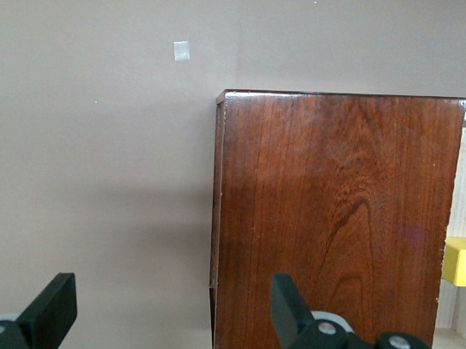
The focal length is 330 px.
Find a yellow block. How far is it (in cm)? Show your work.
Position in the image: (451, 263)
Opposite edges: (453, 237), (453, 285)
Size in pixels = 285 - 237 = 48 px
True size: about 6.5 cm
Depth = focal length * true size / size in pixels = 330 * 6.5 / 48 = 44.7 cm
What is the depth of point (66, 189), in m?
0.580
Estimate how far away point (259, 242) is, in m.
0.372
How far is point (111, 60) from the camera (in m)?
0.549
